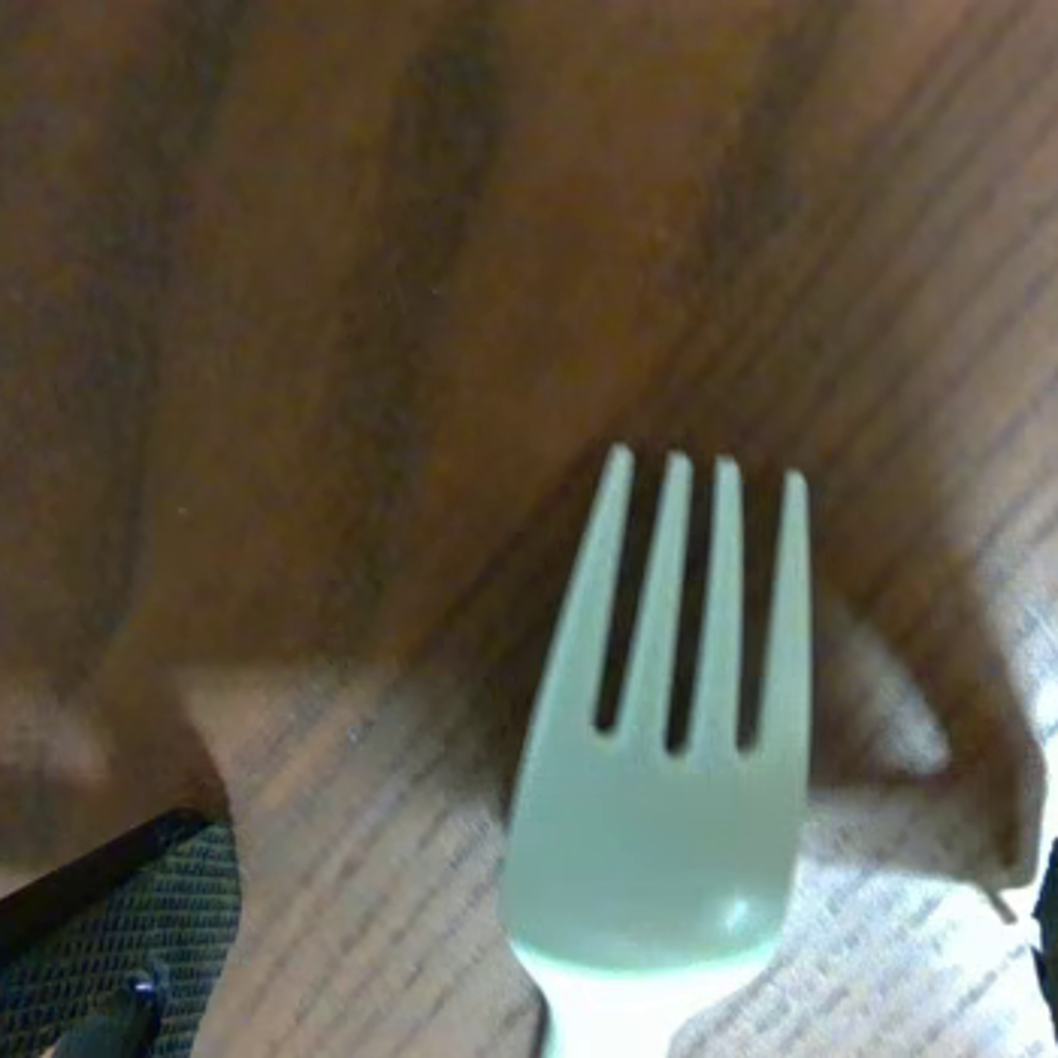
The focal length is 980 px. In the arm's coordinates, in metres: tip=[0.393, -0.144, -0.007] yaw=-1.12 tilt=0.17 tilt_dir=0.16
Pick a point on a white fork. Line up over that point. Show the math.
White fork: at (654, 832)
Going straight down, the gripper lands at: (626, 900)
Gap right in the image ≈ 0.002 m
Gap up in the image ≈ 0.011 m
Image right, in the arm's axes = (cos(yaw), sin(yaw)) = (cos(-1.12), sin(-1.12)) = (0.436, -0.900)
Image up, in the arm's axes = (-sin(yaw), cos(yaw)) = (0.900, 0.436)
Move = gap right * image right + gap up * image up = 0.002 * (0.436, -0.900) + 0.011 * (0.900, 0.436) = (0.011, 0.003) m
Target = tip + move = (0.393, -0.144) + (0.011, 0.003) = (0.404, -0.141) m
Length of the move = sqrt(0.011^2 + 0.003^2) = 0.011 m
Already lined up (within 0.02 m)? 0.011 < 0.02, so yes
